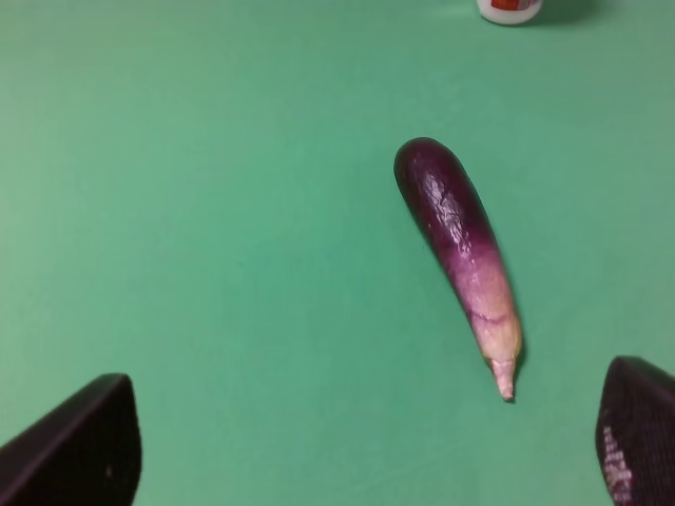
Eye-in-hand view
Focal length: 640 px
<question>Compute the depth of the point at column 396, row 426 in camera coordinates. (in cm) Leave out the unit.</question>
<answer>30</answer>
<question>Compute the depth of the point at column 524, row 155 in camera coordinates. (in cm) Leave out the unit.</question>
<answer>40</answer>
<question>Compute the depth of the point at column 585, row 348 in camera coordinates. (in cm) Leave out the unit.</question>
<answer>33</answer>
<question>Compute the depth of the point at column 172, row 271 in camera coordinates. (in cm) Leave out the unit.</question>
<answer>36</answer>
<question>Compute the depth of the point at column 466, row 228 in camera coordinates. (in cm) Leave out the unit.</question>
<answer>32</answer>
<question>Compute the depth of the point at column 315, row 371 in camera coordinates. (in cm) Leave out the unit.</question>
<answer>32</answer>
